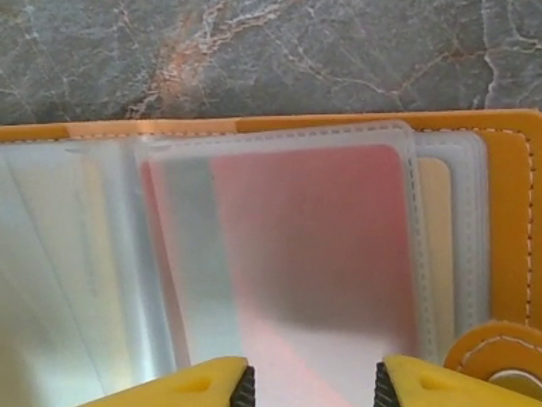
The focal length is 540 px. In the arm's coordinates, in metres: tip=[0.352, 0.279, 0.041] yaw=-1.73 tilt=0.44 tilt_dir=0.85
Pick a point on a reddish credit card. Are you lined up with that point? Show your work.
Reddish credit card: pixel (308, 236)
Going straight down, the gripper lands at: (336, 347)
Gap right in the picture: about -0.006 m
Gap up in the picture: about 0.022 m
Picture right, in the arm's axes = (cos(yaw), sin(yaw)) = (cos(-1.73), sin(-1.73)) = (-0.159, -0.987)
Picture up, in the arm's axes = (-sin(yaw), cos(yaw)) = (0.987, -0.159)
Move = gap right * picture right + gap up * picture up = -0.006 * (-0.159, -0.987) + 0.022 * (0.987, -0.159) = (0.023, 0.002) m
Target = tip + move = (0.352, 0.279) + (0.023, 0.002) = (0.375, 0.281) m
Distance to move = sqrt(0.023^2 + 0.002^2) = 0.023 m
Lined up (within 0.02 m)? 0.023 >= 0.02, so no
